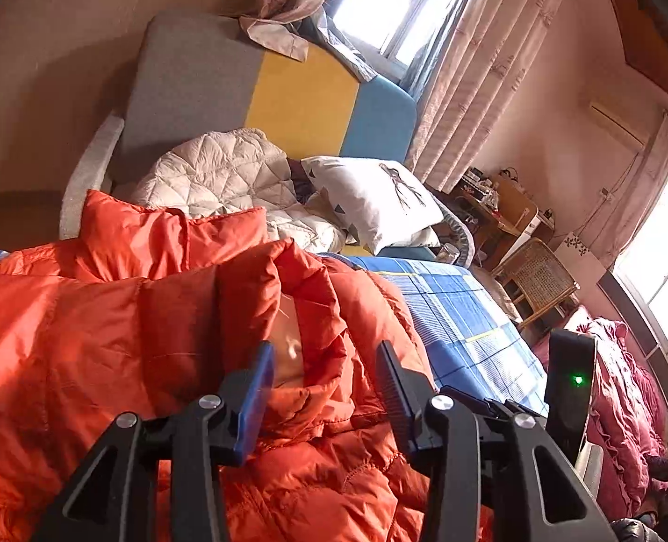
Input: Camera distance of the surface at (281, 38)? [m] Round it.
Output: 0.68
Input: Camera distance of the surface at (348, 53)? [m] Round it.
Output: 0.84
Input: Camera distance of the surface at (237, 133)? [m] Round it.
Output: 0.76
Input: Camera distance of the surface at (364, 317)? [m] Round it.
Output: 0.28
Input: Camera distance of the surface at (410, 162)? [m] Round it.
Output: 1.29
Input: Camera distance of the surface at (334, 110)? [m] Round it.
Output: 0.90
